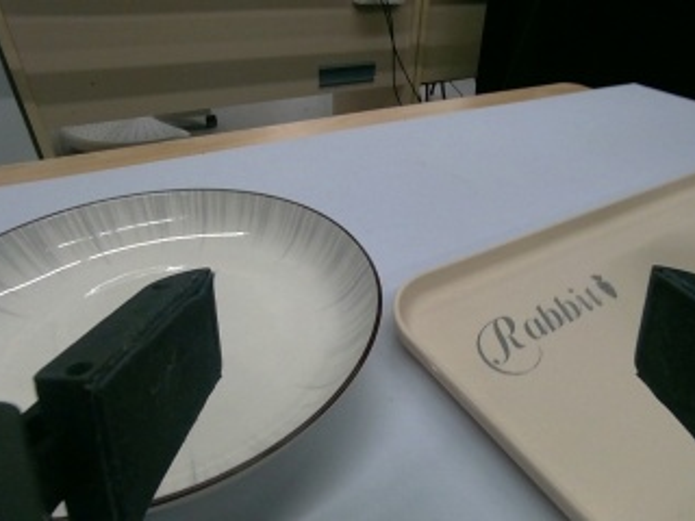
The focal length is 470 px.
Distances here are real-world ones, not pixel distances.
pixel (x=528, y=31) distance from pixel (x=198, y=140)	118 cm.
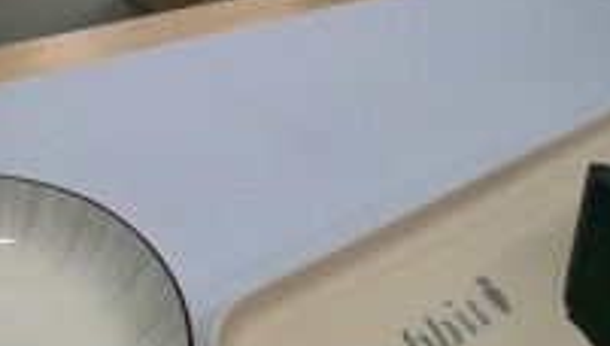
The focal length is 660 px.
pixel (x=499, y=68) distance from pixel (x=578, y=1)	19 cm.
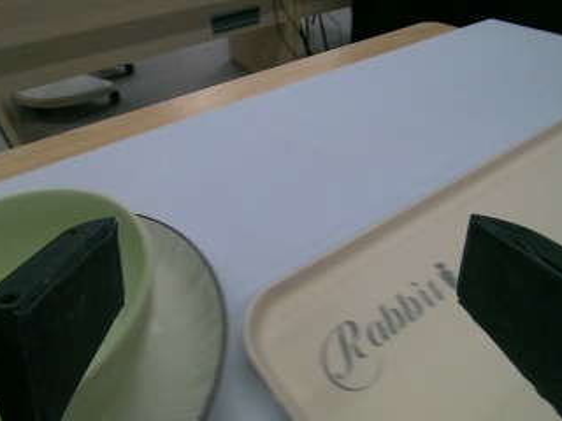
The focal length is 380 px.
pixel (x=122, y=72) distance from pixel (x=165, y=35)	68 cm.
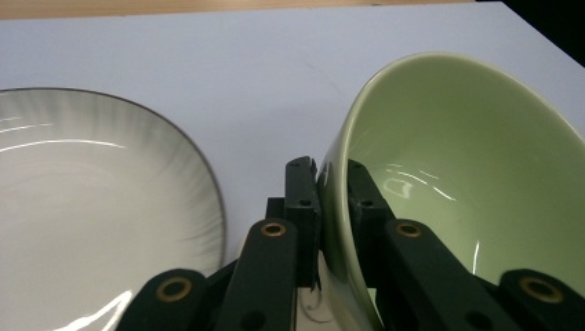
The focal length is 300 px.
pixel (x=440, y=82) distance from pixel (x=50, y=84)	25 cm.
